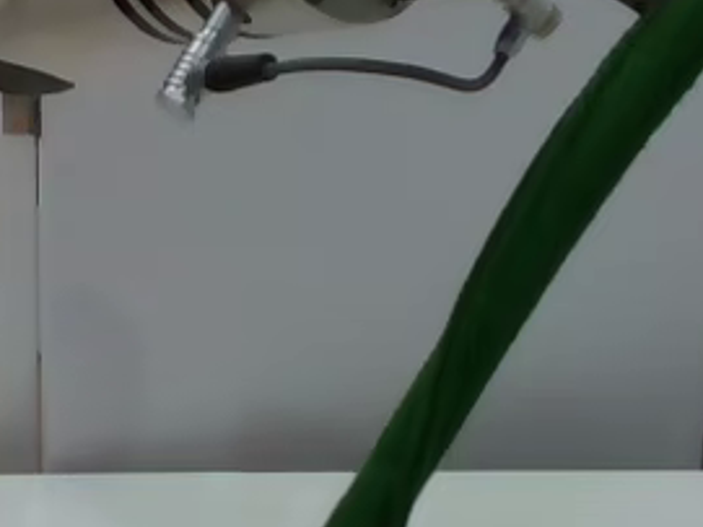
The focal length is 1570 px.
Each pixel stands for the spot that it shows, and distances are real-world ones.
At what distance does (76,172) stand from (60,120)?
29 mm

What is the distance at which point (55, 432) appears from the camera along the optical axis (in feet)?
2.91

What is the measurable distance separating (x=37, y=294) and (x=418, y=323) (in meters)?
0.22

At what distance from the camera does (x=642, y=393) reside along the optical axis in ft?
3.21

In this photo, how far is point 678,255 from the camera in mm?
959

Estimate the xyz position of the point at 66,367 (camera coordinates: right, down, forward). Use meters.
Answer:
(-0.161, 0.058, 0.879)

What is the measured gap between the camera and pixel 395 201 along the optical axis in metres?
0.90

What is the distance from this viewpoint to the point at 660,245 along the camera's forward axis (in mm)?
953

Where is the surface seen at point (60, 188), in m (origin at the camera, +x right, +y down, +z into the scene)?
(-0.157, -0.041, 0.850)

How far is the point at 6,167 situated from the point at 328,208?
0.592 ft

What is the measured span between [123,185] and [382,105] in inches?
5.92

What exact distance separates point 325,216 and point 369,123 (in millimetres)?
57

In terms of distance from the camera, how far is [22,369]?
0.87 m

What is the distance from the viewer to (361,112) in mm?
881

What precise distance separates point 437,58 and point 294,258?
0.443ft

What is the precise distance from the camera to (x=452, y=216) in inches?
35.88

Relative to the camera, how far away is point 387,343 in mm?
925

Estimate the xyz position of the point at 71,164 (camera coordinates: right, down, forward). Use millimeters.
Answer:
(-151, -53, 848)
